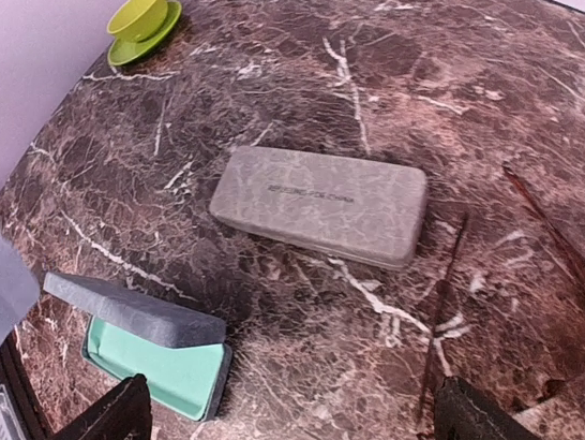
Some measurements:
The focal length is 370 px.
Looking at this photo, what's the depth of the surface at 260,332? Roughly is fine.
Roughly 269 mm.
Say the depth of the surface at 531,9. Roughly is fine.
It's about 291 mm away.
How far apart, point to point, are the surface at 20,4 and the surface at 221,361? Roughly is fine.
approx 695 mm
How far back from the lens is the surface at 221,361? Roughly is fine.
Approximately 254 mm.
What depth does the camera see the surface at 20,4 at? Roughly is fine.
I'd say 461 mm.
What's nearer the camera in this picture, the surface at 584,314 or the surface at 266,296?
The surface at 584,314, I think.
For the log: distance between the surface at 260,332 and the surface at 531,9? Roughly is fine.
It's about 419 mm.
